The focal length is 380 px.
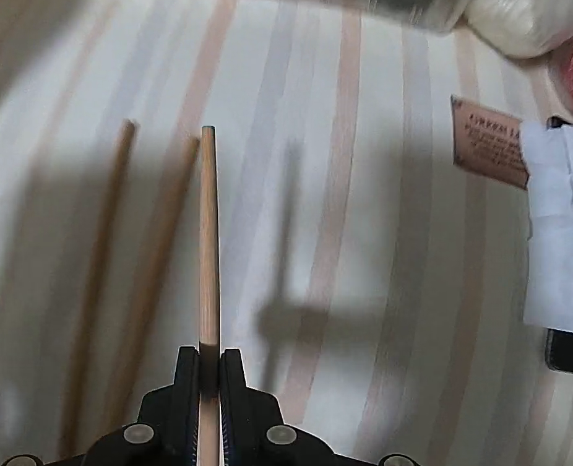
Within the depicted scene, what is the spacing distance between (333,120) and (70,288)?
163 millimetres

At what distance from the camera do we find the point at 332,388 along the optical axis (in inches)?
6.41

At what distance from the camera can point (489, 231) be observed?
18.8 cm

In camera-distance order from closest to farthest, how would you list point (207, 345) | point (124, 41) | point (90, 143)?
point (207, 345)
point (90, 143)
point (124, 41)

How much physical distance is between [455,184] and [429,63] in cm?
8.3

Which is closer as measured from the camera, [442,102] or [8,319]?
[8,319]

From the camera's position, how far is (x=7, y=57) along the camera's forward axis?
21.0 centimetres

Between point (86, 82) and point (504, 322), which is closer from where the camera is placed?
point (504, 322)

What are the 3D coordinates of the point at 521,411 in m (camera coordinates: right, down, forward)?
(0.133, 0.090, 0.163)

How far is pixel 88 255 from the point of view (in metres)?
0.17

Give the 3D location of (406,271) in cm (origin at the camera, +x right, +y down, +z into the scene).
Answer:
(5.9, 1.8, 17.9)

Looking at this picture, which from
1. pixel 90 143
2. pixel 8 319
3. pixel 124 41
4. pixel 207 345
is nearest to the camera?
pixel 207 345

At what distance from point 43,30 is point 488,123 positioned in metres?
0.31

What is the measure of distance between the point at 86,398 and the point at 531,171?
0.28 m

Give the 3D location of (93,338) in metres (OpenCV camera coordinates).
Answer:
(-0.092, 0.050, 0.162)

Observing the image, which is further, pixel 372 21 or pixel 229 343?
pixel 372 21

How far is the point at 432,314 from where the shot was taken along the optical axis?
175mm

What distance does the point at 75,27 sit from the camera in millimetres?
217

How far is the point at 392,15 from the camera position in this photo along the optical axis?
224 millimetres

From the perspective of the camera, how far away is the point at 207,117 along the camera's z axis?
0.20 meters

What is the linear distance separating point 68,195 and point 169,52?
0.11 metres

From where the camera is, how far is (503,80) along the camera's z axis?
0.22m

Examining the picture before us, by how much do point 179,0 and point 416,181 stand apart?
194 millimetres
